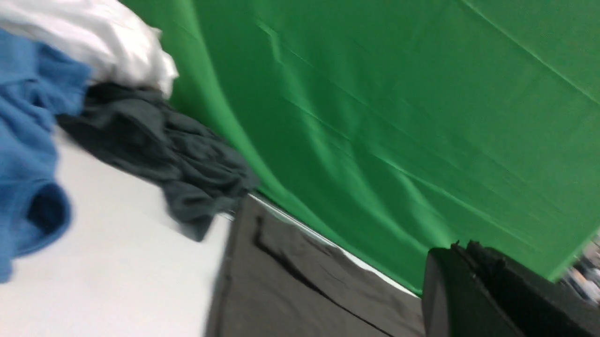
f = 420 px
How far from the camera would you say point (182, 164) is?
52.5 centimetres
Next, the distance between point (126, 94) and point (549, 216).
73.1 centimetres
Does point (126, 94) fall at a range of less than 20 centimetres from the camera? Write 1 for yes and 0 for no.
0
